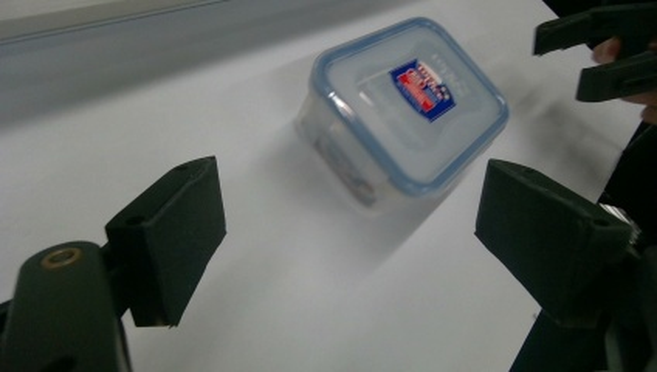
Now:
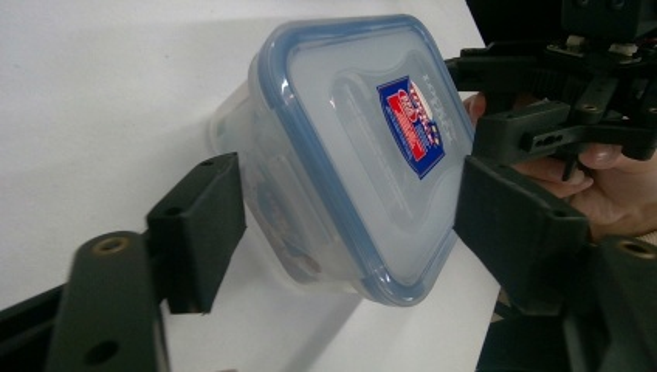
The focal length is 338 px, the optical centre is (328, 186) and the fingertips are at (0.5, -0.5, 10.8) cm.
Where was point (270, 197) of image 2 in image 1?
[335, 151]
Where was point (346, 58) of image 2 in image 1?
[365, 60]
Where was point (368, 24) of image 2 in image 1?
[379, 35]
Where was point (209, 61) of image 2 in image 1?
[290, 86]
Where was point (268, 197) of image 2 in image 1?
[334, 151]
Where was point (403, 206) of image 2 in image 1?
[416, 140]
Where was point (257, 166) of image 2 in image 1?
[324, 134]
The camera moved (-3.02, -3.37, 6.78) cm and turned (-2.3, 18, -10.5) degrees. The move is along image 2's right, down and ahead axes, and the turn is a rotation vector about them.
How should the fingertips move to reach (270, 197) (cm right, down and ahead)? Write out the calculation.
Same point in image 1: (335, 151)
Lens distortion: small
Corrected for the turn = (335, 151) rotated by (2.3, -18, 10.5) degrees = (234, 127)
Disparity in y = 127 − 197 = -70 px
Pixels from centre = 127 − 186 = -59 px
Depth = (focal length × move down − pixels from centre × move ahead) ÷ disparity = (338 × (-3.37) − (-59) × 6.78) ÷ (-70) = (-1139.06 − (-400.02)) ÷ (-70) = -739.04 ÷ (-70) = 10.6 cm
Right of the camera = (x − centre x) × depth ÷ focal length = (270 − 328) × 10.6 ÷ 338 = -1.8 cm
Down from the camera = (y − centre y) × depth ÷ focal length = (197 − 186) × 10.6 ÷ 338 = 0.3 cm
From the fingertips = (right, down, depth) − fingertips = (-1.8, 0.3, 10.6) − (0.5, -0.5, 10.8) = (-2.3, 0.8, -0.2) cm
Is that point where the fingertips would close? maybe
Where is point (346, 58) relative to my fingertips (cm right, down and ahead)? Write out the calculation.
Same point in image 1: (365, 60)
Lens distortion: small
Corrected for the turn = (365, 60) rotated by (2.3, -18, 10.5) degrees = (282, 43)
Disparity in x = 282 − 346 = -64 px
Pixels from centre = 282 − 328 = -46 px
Depth = (focal length × move right − pixels from centre × move ahead) ÷ disparity = (338 × (-3.02) − (-46) × 6.78) ÷ (-64) = (-1020.76 − (-311.88)) ÷ (-64) = -708.88 ÷ (-64) = 11.1 cm
Right of the camera = (x − centre x) × depth ÷ focal length = (346 − 328) × 11.1 ÷ 338 = 0.6 cm
Down from the camera = (y − centre y) × depth ÷ focal length = (58 − 186) × 11.1 ÷ 338 = -4.2 cm
From the fingertips = (right, down, depth) − fingertips = (0.6, -4.2, 11.1) − (0.5, -0.5, 10.8) = (0.1, -3.7, 0.3) cm
Is that point where the fingertips would close? no
